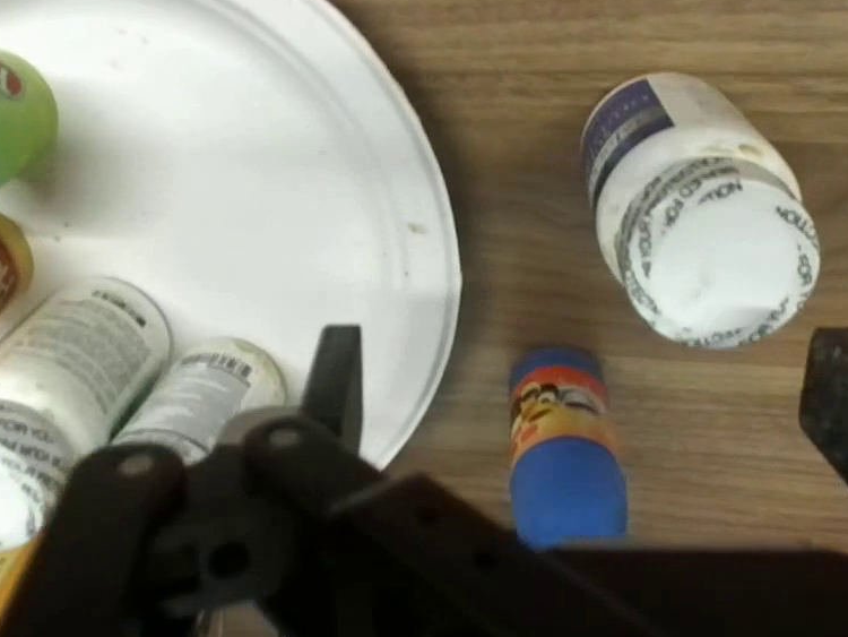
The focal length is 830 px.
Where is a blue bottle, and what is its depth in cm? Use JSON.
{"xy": [569, 496], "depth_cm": 21.6}
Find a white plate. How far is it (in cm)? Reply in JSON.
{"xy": [256, 135], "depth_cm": 25.7}
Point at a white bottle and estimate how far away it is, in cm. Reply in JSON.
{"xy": [720, 248], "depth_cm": 17.0}
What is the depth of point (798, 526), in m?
0.303
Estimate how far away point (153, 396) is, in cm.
25.9
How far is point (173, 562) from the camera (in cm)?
10.6
